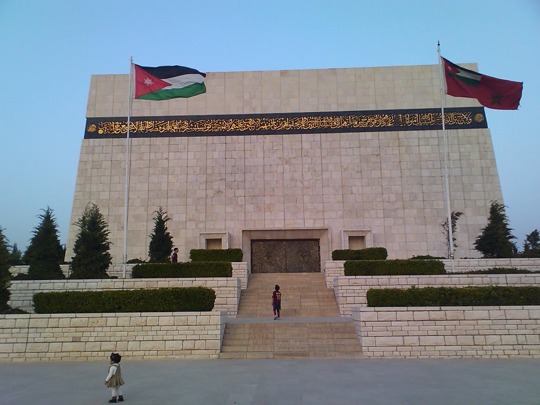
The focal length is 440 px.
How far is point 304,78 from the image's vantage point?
24312mm

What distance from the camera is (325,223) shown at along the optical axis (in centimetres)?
2261

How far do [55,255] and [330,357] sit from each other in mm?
11229

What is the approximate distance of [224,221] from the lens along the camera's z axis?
22.9 m

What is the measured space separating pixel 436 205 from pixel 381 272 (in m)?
8.77

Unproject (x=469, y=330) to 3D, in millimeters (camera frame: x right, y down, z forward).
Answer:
(4865, 3117, 10664)

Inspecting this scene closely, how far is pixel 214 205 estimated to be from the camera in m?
23.0

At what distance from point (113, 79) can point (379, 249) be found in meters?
17.4

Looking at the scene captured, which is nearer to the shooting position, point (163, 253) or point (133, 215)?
point (163, 253)

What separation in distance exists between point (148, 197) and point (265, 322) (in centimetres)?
1310

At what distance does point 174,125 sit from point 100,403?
18.9 meters

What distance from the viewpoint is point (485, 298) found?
1116 centimetres

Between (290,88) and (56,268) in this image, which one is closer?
(56,268)

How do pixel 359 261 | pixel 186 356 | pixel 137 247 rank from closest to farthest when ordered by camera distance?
pixel 186 356 < pixel 359 261 < pixel 137 247

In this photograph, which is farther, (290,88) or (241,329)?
(290,88)

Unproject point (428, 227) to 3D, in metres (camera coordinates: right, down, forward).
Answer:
(8.10, 1.25, 22.30)

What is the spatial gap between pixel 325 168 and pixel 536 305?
13415mm

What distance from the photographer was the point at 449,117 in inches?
930

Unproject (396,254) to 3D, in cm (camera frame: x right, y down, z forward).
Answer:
(637, 265, 2206)

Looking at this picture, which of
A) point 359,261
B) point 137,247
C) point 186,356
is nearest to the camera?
point 186,356

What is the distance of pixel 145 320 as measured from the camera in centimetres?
1102

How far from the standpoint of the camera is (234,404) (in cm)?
661

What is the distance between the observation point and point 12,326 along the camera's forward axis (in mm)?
11102
